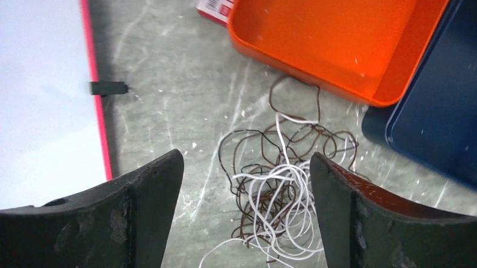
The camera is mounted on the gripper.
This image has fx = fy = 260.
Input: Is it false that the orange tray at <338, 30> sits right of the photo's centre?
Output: no
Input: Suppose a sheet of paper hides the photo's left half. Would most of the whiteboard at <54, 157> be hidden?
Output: yes
